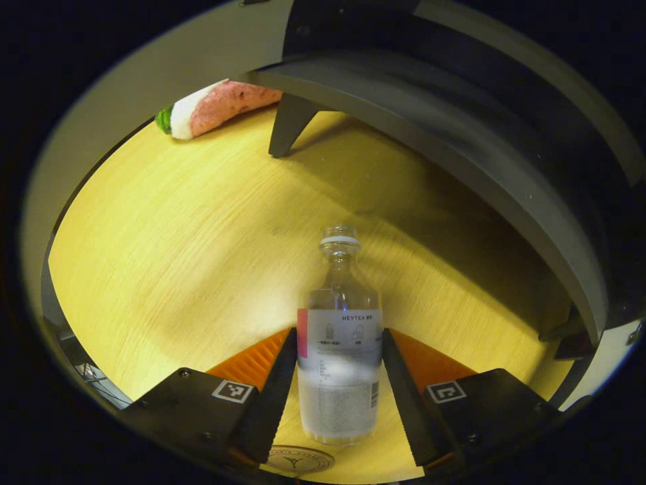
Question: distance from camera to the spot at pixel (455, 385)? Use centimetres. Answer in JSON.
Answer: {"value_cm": 5.7}

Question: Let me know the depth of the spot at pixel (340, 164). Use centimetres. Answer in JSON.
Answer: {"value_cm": 21.6}

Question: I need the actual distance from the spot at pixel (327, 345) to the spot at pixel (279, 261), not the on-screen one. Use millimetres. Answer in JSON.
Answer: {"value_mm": 95}

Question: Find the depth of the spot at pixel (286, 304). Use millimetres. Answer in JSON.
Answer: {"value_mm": 172}

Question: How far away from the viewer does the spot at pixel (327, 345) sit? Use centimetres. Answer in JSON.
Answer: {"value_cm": 11.4}

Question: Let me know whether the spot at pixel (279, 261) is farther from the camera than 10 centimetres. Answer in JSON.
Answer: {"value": true}

